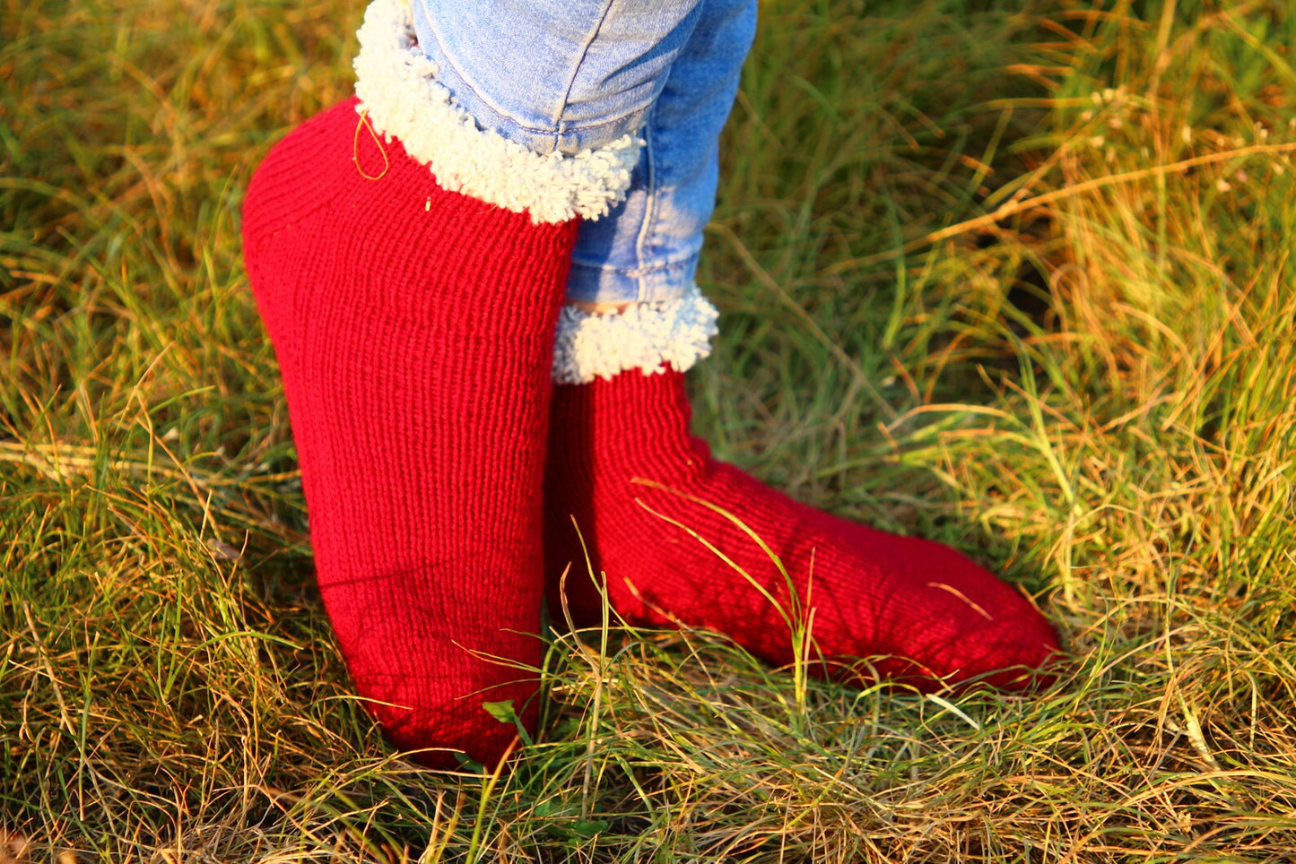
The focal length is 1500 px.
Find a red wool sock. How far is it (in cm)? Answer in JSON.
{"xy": [810, 543], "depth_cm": 69.1}
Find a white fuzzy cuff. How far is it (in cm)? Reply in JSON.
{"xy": [632, 338], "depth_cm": 64.4}
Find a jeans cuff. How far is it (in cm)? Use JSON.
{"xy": [630, 282], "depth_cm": 63.9}
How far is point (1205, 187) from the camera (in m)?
0.849
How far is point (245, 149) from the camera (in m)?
0.899
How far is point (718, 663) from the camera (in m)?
0.691
